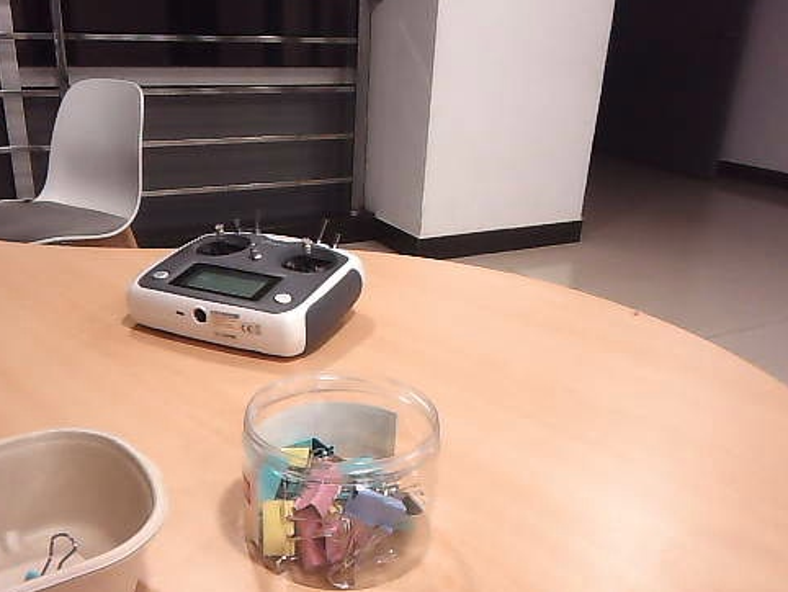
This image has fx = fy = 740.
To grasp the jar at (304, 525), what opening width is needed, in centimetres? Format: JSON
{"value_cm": 9.0}
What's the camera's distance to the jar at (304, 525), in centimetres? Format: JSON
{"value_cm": 34.4}
